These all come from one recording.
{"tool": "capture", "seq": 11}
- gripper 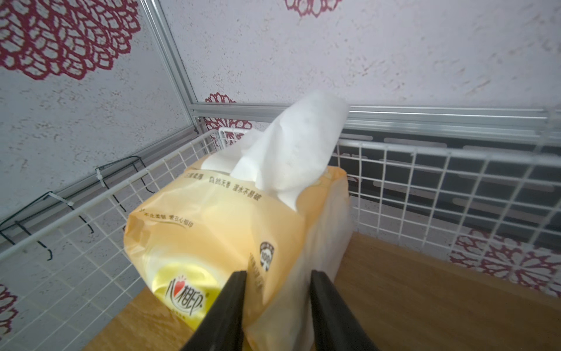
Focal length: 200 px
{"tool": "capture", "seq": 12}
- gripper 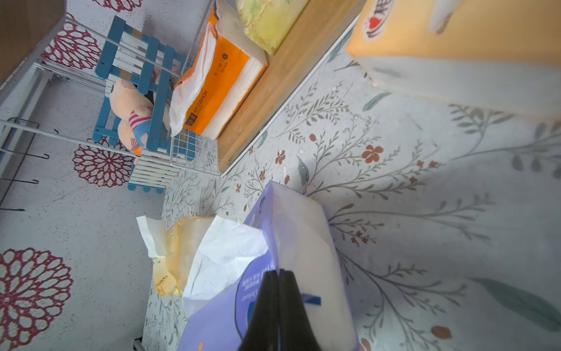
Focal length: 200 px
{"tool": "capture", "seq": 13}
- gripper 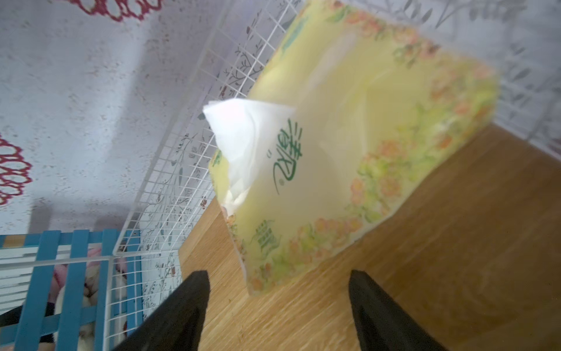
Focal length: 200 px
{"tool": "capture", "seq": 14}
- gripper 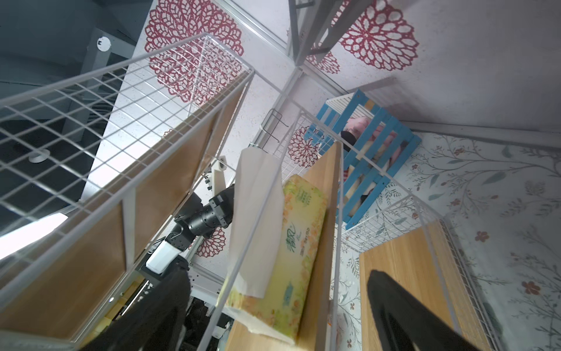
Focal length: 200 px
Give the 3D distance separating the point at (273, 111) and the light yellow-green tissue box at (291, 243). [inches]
27.0
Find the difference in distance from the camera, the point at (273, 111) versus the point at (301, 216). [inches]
23.8
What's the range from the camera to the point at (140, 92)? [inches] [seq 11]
19.8
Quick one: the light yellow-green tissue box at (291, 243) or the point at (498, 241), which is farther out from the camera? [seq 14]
point at (498, 241)
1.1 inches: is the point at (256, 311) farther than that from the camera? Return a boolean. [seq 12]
True
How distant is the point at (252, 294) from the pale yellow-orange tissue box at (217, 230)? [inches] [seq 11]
1.5
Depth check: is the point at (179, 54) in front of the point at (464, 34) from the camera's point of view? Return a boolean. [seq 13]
False
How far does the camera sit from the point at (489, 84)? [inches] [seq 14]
12.4
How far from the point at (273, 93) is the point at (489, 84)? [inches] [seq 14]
24.9
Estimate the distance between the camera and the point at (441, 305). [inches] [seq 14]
11.2
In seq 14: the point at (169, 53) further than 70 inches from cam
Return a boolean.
False
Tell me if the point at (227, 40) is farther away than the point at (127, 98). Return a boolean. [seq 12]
False
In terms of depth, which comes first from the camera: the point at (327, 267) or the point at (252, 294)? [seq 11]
point at (252, 294)
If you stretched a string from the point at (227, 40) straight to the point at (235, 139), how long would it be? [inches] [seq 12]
4.8
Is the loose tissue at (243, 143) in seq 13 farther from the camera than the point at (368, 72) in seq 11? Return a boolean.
False
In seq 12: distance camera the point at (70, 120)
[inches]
24.7
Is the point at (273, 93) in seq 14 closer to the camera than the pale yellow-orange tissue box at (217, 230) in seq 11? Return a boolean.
False
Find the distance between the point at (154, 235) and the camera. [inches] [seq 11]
4.8
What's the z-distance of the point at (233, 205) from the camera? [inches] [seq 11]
4.3
